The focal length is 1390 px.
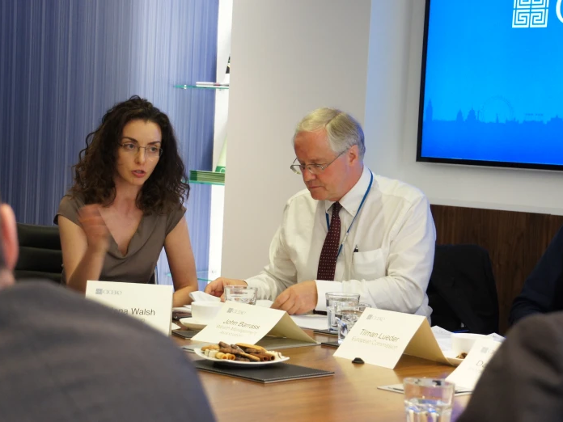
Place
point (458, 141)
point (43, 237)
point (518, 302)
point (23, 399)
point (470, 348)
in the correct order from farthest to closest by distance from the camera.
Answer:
point (458, 141), point (43, 237), point (518, 302), point (470, 348), point (23, 399)

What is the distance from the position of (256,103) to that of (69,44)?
1.21 metres

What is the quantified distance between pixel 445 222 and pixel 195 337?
3.08m

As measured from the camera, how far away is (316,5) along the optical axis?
709 centimetres

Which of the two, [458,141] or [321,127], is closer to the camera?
[321,127]

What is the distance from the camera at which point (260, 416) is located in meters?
2.62

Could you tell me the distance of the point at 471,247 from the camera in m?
5.59

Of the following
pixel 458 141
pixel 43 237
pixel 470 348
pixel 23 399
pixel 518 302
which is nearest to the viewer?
pixel 23 399

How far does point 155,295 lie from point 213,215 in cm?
526

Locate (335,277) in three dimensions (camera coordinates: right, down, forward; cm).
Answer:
(20, 25, 529)

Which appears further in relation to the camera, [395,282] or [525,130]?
[525,130]

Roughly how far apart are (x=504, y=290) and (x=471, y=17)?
1.33 m

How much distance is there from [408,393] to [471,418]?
3.85 feet

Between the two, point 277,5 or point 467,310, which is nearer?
point 467,310

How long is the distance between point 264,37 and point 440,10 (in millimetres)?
1018

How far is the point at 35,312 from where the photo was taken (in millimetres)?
1128

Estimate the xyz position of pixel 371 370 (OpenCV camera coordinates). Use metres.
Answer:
(0.22, 0.39, 3.40)

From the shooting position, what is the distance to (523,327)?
1216 mm

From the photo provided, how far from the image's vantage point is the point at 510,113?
6.64 meters

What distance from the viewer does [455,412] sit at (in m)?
2.80

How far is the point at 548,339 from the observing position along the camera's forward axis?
1166mm

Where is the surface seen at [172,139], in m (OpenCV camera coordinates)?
(-0.46, -0.30, 5.87)

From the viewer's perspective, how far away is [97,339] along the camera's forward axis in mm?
1128
